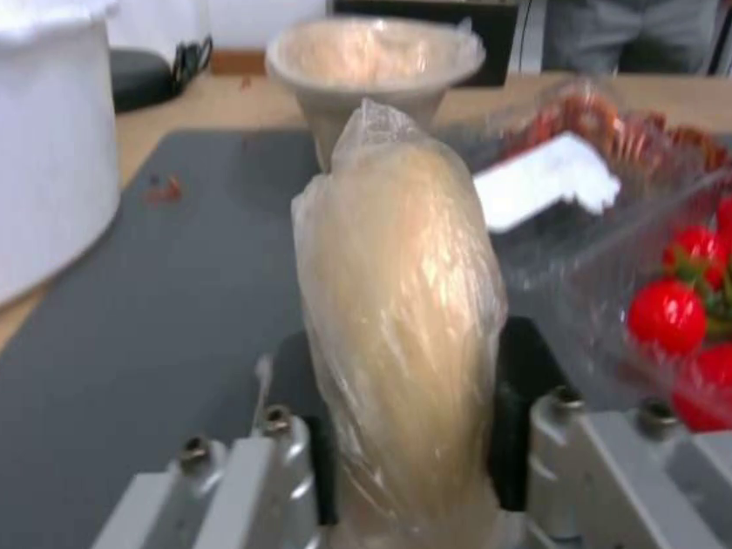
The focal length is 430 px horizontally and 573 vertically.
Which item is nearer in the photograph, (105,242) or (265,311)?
(265,311)

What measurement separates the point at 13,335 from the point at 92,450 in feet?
0.255

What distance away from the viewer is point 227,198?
11.50 inches

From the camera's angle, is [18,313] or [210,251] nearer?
[18,313]

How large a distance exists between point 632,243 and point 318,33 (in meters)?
0.267

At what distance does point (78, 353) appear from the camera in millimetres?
178

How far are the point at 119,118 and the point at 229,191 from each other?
7.86 inches

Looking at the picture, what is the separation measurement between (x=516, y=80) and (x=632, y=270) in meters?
0.457

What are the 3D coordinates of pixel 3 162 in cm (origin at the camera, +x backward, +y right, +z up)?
(-17.6, -15.1, 3.5)

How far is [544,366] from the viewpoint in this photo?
9.2 centimetres

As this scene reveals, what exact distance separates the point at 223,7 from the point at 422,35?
28.8 centimetres

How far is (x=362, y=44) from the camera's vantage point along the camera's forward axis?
390 mm

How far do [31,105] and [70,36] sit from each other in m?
0.028

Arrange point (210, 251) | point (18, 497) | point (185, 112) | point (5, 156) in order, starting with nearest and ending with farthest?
point (18, 497) < point (5, 156) < point (210, 251) < point (185, 112)

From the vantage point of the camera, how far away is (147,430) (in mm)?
151

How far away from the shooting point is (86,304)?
0.202 m

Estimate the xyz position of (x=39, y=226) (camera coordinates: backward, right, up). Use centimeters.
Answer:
(-19.8, -15.4, 1.7)

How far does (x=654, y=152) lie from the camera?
298mm

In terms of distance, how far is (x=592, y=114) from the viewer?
0.318 m

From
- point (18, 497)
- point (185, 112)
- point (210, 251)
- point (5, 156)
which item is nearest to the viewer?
point (18, 497)

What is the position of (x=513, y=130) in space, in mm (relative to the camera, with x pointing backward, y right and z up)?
(-282, 97, 71)

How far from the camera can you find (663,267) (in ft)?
0.712
